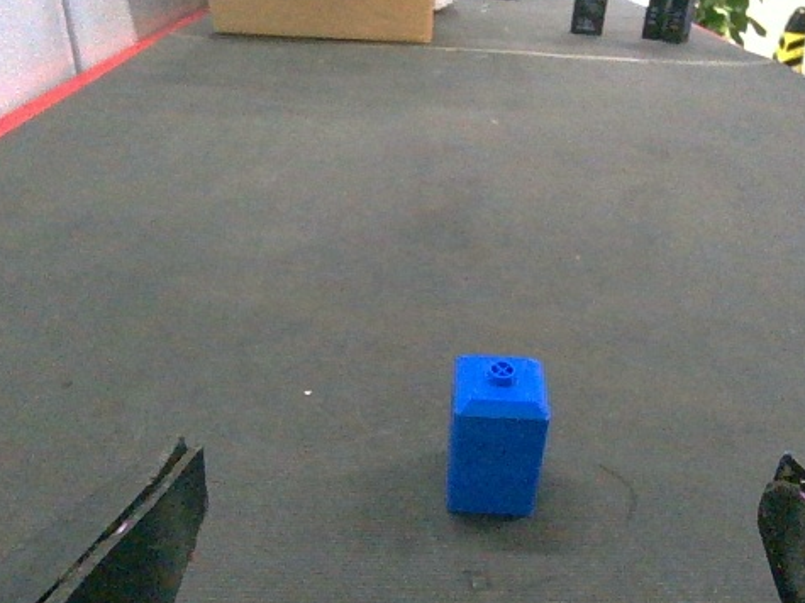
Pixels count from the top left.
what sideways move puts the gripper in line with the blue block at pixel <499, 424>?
right: 2.3 centimeters
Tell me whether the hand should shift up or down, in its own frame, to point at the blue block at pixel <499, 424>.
down
